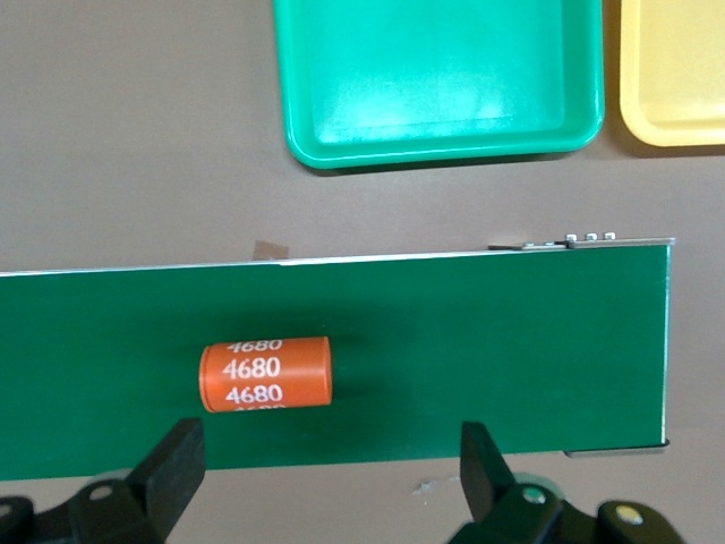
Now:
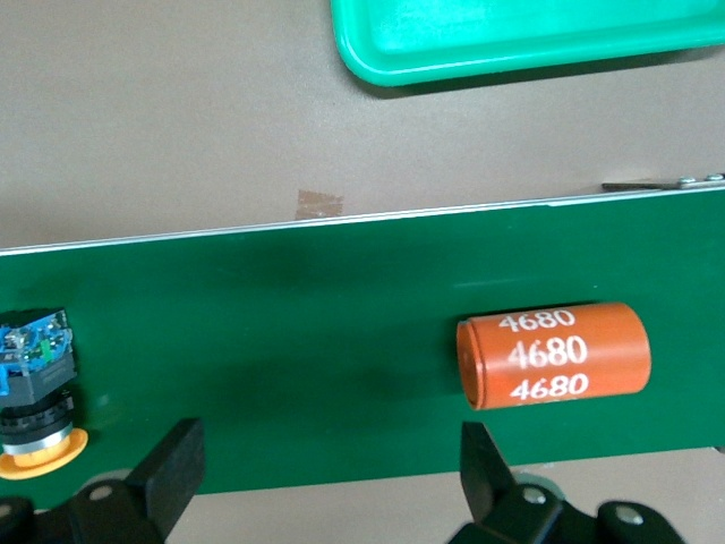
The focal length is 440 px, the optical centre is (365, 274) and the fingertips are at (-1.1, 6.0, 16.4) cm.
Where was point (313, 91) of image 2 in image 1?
[269, 168]
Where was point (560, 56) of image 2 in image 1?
[450, 153]
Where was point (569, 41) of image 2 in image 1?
[454, 143]
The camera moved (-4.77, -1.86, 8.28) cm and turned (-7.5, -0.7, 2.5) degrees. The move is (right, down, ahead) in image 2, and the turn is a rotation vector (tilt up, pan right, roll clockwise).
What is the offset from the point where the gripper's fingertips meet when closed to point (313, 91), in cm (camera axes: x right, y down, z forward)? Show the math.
Same point in image 1: (269, 168)
Lens distortion: small
Corrected for the turn = (269, 168) rotated by (7.5, 0.7, -2.5) degrees = (265, 110)
Parallax in x = 265 - 313 = -48 px
Pixels from centre = 265 - 365 = -100 px
Depth = (focal length · move right - pixels from centre · move ahead) / parallax = (440 · (-4.77) - (-100) · 8.28) / (-48) = (-2098.8 - (-828)) / (-48) = -1270.8 / (-48) = 26.5 cm
Right of the camera = (x - centre x) · depth / focal length = (313 - 365) · 26.5 / 440 = -3.1 cm
Down from the camera = (y - centre y) · depth / focal length = (91 - 274) · 26.5 / 440 = -11.0 cm
From the fingertips = (right, down, depth) - fingertips = (-3.1, -11.0, 26.5) - (-1.1, 6.0, 16.4) = (-2.0, -17.0, 10.1) cm
Would the fingertips close on that exact spot? no
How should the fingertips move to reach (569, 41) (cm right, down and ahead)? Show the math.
Same point in image 1: (454, 143)
Lens distortion: small
Corrected for the turn = (454, 143) rotated by (7.5, 0.7, -2.5) degrees = (457, 73)
Parallax in x = 457 - 569 = -112 px
Pixels from centre = 457 - 365 = 92 px
Depth = (focal length · move right - pixels from centre · move ahead) / parallax = (440 · (-4.77) - 92 · 8.28) / (-112) = (-2098.8 - 761.76) / (-112) = -2860.56 / (-112) = 25.5 cm
Right of the camera ≈ 12.0 cm
Down from the camera ≈ -13.7 cm
From the fingertips = (right, down, depth) - fingertips = (12.0, -13.7, 25.5) - (-1.1, 6.0, 16.4) = (13.1, -19.7, 9.1) cm
Would the fingertips close on that exact spot? no
